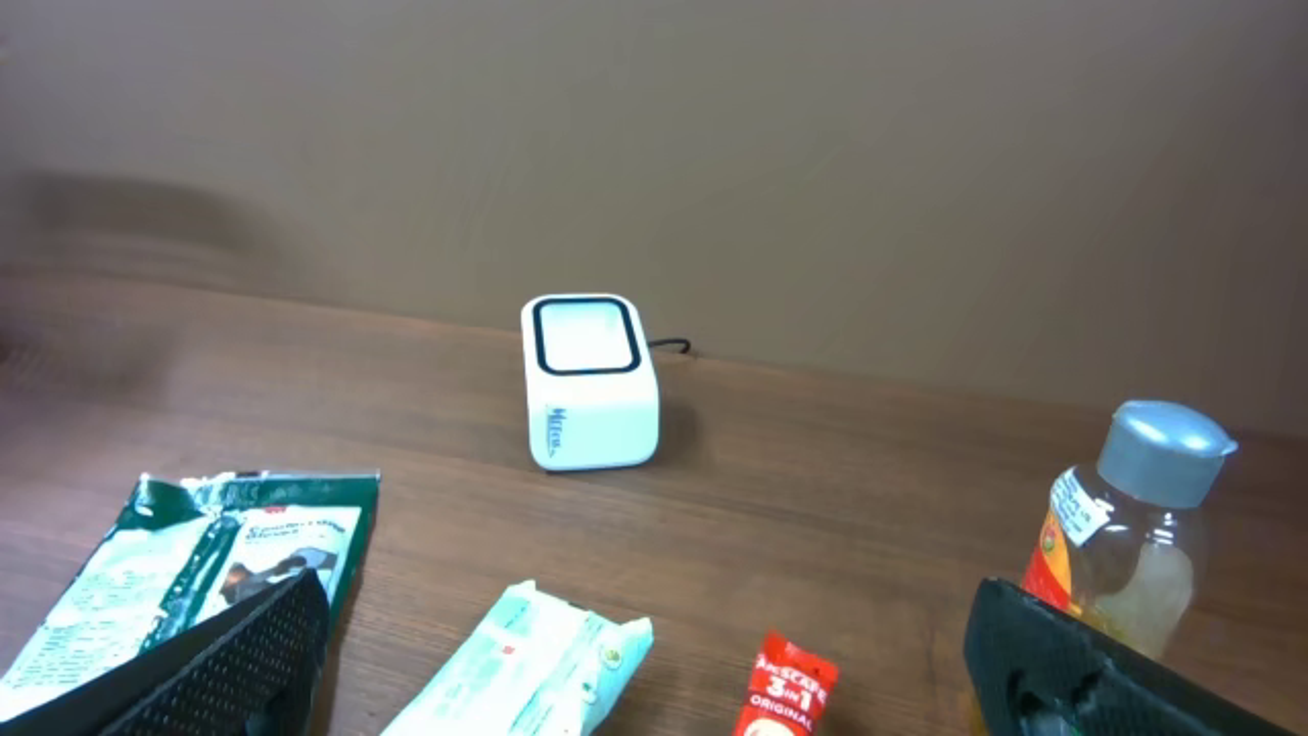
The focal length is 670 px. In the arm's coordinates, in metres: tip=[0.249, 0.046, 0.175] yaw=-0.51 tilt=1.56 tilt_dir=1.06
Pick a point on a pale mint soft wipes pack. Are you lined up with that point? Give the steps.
Pale mint soft wipes pack: at (542, 655)
Spot straight below the gripper: below the image
Gap right in the image ≈ -0.036 m
Gap up in the image ≈ 0.128 m
Image right, in the arm's axes = (cos(yaw), sin(yaw)) = (cos(-0.51), sin(-0.51)) = (0.873, -0.488)
Image up, in the arm's axes = (-sin(yaw), cos(yaw)) = (0.488, 0.873)
Move = gap right * image right + gap up * image up = -0.036 * (0.873, -0.488) + 0.128 * (0.488, 0.873) = (0.031, 0.129) m
New position = tip + move = (0.249, 0.046) + (0.031, 0.129) = (0.280, 0.175) m
Length of the move = sqrt(0.031^2 + 0.129^2) = 0.133 m
Lined up (within 0.02 m)? 0.133 >= 0.02, so no
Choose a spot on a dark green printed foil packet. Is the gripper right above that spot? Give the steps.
Dark green printed foil packet: at (205, 563)
Spot straight below the gripper: below the image
Gap right in the image ≈ -0.219 m
Gap up in the image ≈ 0.188 m
Image right, in the arm's axes = (cos(yaw), sin(yaw)) = (cos(-0.51), sin(-0.51)) = (0.873, -0.488)
Image up, in the arm's axes = (-sin(yaw), cos(yaw)) = (0.488, 0.873)
Move = gap right * image right + gap up * image up = -0.219 * (0.873, -0.488) + 0.188 * (0.488, 0.873) = (-0.099, 0.271) m
New position = tip + move = (0.249, 0.046) + (-0.099, 0.271) = (0.150, 0.317) m
Length of the move = sqrt((-0.099)^2 + 0.271^2) = 0.289 m
Lined up (within 0.02 m)? 0.289 >= 0.02, so no
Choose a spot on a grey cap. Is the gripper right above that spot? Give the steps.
Grey cap: at (1165, 454)
Spot straight below the gripper: below the image
Gap right in the image ≈ 0.161 m
Gap up in the image ≈ 0.103 m
Image right, in the arm's axes = (cos(yaw), sin(yaw)) = (cos(-0.51), sin(-0.51)) = (0.873, -0.488)
Image up, in the arm's axes = (-sin(yaw), cos(yaw)) = (0.488, 0.873)
Move = gap right * image right + gap up * image up = 0.161 * (0.873, -0.488) + 0.103 * (0.488, 0.873) = (0.191, 0.011) m
New position = tip + move = (0.249, 0.046) + (0.191, 0.011) = (0.440, 0.057) m
Length of the move = sqrt(0.191^2 + 0.011^2) = 0.191 m
Lined up (within 0.02 m)? 0.191 >= 0.02, so no
